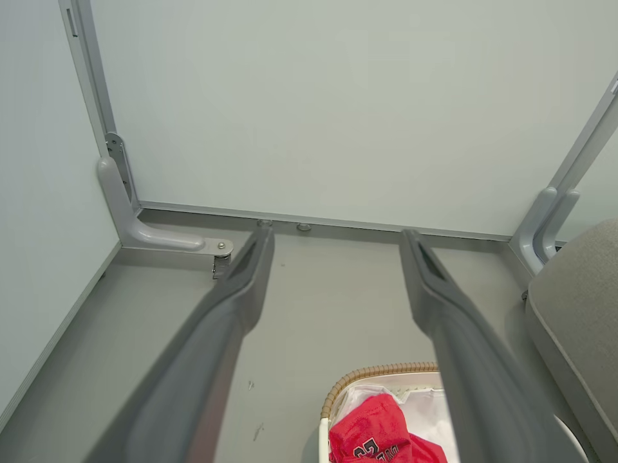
(1) I want the one farther from the camera, the spot at pixel [481, 53] or the spot at pixel [606, 254].
Solution: spot at pixel [481, 53]
(2) Say the depth of the spot at pixel [573, 87]. (Unit: cm)
Solution: 59.5
(3) For this photo, is the spot at pixel [57, 72] or the spot at pixel [329, 22] closer to the camera?
Solution: spot at pixel [57, 72]
(4) please estimate depth for the spot at pixel [138, 170]
(Unit: cm)
Solution: 72.4
(5) what's the real distance the spot at pixel [27, 177] to the spot at pixel [481, 53]
(Unit: cm)
Solution: 75.3
(6) What distance separates the spot at pixel [27, 177] from the camera, in cm?
Solution: 40.8
